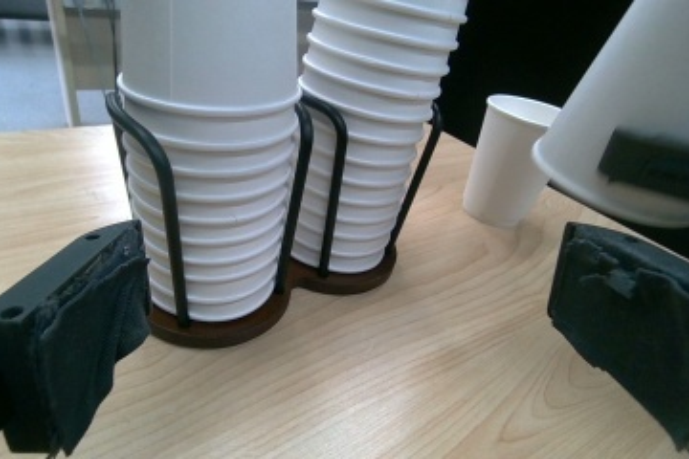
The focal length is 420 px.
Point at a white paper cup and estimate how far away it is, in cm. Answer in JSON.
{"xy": [508, 180], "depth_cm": 38.3}
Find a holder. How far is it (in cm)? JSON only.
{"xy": [192, 333], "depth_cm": 23.4}
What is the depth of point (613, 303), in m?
0.076
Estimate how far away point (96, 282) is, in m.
0.074
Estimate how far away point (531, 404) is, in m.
0.242
